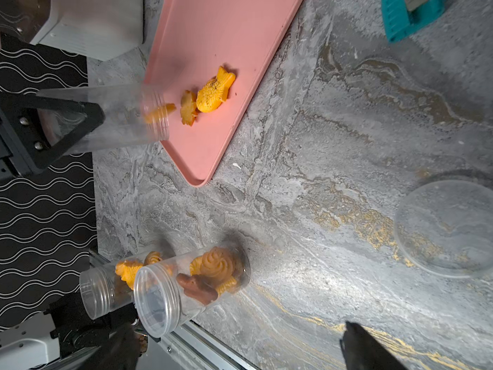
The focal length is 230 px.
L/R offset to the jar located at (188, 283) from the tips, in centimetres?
left 5.7 centimetres

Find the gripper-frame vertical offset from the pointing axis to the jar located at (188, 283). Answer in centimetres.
down 8.5 centimetres

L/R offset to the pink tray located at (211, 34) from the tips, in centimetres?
left 4.2 centimetres

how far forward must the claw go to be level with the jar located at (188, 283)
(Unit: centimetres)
11.8 centimetres

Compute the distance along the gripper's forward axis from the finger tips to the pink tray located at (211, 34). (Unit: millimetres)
296 millimetres

